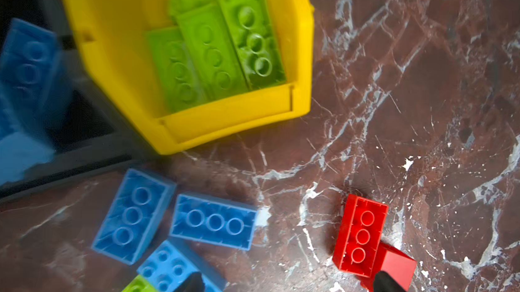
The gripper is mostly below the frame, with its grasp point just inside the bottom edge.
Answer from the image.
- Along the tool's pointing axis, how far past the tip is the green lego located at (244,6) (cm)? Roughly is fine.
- Roughly 12 centimeters.
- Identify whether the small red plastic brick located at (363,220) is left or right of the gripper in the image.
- Right.
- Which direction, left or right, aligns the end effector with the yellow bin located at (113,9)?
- Left.
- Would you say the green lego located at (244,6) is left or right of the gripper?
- Left.
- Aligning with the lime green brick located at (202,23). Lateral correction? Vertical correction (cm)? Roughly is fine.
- Left by 6 centimeters, up by 11 centimeters.
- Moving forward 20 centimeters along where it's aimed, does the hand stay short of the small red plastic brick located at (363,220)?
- No.
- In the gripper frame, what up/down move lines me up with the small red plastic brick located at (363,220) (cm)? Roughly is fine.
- Down by 4 centimeters.
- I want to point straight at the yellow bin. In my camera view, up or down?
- Up.
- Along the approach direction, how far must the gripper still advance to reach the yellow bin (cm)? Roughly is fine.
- Roughly 9 centimeters.
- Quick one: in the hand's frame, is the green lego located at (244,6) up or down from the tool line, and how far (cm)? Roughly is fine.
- Up by 12 centimeters.
